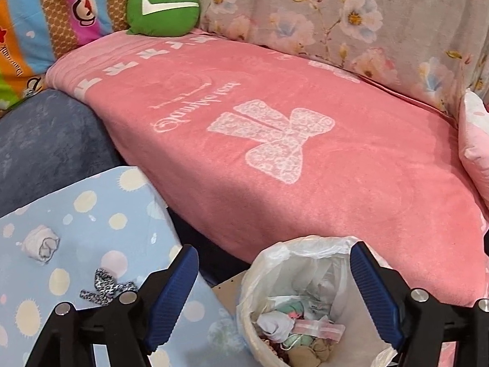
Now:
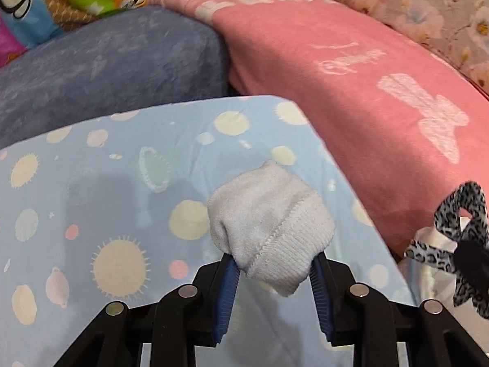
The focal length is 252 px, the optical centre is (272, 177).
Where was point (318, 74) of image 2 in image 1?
[154, 135]
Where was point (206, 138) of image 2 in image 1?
[68, 218]
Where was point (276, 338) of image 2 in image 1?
hidden
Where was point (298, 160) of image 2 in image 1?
[129, 222]
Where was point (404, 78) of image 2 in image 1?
[250, 106]
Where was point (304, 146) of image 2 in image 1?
[135, 208]
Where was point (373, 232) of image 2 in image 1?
hidden
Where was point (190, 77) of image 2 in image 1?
[78, 155]
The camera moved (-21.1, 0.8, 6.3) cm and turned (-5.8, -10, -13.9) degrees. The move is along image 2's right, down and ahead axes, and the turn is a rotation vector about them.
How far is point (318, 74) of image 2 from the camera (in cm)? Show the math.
Same point in image 1: (154, 135)
Lens distortion: too large to triangulate
Depth ≈ 42.9 cm
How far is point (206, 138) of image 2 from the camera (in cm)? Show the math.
Same point in image 1: (68, 218)
Lens distortion: too large to triangulate
Depth ≈ 32.7 cm
